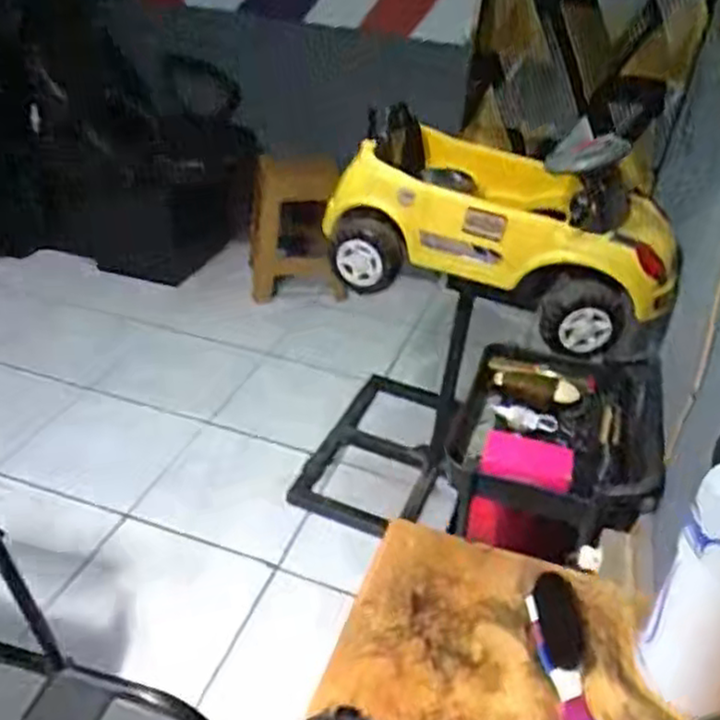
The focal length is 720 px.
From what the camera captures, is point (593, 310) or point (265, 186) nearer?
point (593, 310)

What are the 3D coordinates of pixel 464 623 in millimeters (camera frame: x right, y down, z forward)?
(69, 175, 476)

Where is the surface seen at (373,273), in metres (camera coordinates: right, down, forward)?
(0.027, -0.176, 1.463)

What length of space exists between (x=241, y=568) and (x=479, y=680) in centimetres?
127.0

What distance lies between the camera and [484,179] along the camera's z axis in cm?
160.6

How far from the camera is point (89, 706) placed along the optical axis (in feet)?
3.67

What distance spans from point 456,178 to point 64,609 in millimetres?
1249

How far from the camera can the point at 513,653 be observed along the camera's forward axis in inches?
18.11

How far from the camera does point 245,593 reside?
1601 millimetres

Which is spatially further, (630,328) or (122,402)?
(122,402)

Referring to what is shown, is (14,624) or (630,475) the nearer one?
(630,475)

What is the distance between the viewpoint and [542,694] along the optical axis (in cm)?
43.6

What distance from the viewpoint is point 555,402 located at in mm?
1208

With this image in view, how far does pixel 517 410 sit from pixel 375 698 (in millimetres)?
779

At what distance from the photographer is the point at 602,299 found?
1400 mm

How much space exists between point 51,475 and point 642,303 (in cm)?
168.6

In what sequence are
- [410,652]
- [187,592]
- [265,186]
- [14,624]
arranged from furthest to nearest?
[265,186], [187,592], [14,624], [410,652]

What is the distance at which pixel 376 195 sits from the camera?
4.537 ft

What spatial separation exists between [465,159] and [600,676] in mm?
1303

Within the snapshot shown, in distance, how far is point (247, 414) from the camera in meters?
2.17

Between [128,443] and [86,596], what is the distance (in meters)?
0.67

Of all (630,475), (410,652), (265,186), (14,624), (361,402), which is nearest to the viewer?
(410,652)

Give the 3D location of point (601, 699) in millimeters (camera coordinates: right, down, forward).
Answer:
(146, 205, 434)
